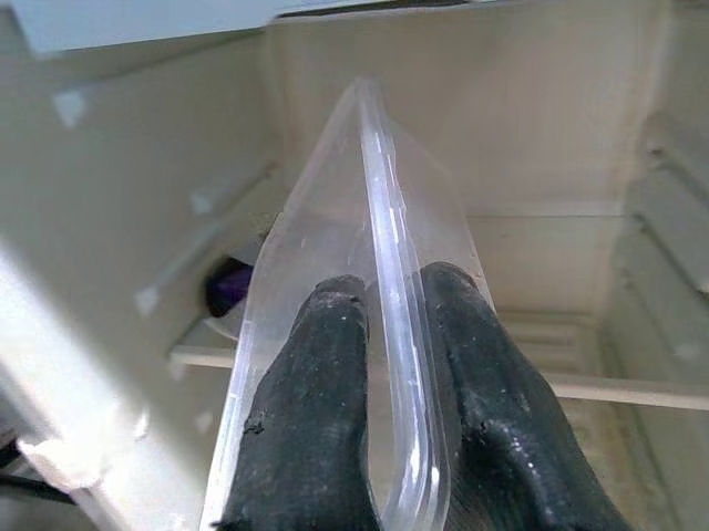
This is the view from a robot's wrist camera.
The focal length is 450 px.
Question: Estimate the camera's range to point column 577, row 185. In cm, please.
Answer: 42.3 cm

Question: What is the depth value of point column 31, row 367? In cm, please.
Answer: 22.9 cm

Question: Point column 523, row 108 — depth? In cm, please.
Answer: 40.2 cm

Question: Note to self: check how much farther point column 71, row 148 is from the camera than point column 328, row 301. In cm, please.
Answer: 16.7 cm

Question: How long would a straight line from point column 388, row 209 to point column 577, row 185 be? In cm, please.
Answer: 38.5 cm

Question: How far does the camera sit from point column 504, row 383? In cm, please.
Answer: 6.2 cm

